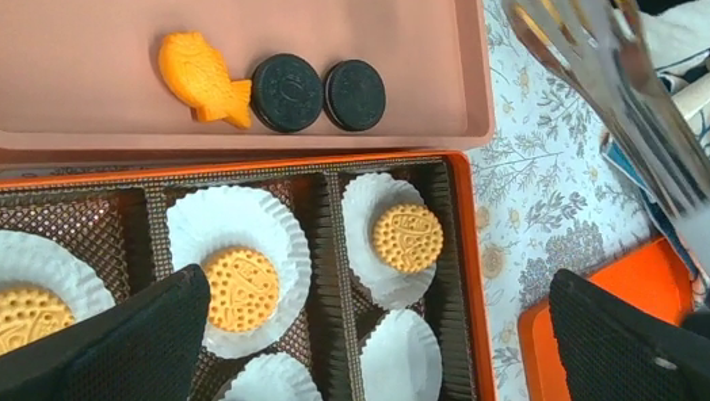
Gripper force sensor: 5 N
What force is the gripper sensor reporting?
The gripper sensor is reporting a force of 5 N.
Taking the surface at <321, 138> as the closer one, how much farther is the white pleated paper liner at <401, 374> (cm)? Return JSON.
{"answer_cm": 6.4}
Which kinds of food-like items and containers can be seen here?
Round cookies, a fish-shaped piece, paper liners, trays
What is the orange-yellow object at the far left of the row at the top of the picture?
It is a small fish-shaped piece that looks like a snack or a toy.
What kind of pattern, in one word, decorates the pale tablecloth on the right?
Floral
